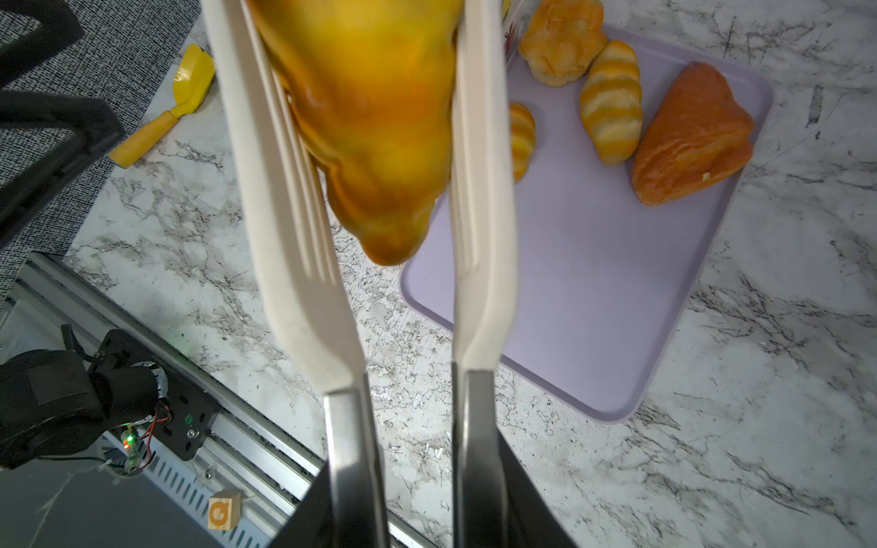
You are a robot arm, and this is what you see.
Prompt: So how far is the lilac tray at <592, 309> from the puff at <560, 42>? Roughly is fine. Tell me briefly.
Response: Just about 27cm.

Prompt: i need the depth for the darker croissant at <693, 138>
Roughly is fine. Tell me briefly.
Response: That's 29cm.

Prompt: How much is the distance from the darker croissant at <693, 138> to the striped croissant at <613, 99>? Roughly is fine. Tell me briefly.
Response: They're about 8cm apart.

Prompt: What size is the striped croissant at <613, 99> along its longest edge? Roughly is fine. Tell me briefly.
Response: Probably 13cm.

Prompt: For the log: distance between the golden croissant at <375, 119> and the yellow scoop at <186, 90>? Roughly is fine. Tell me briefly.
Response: Somewhere around 55cm.

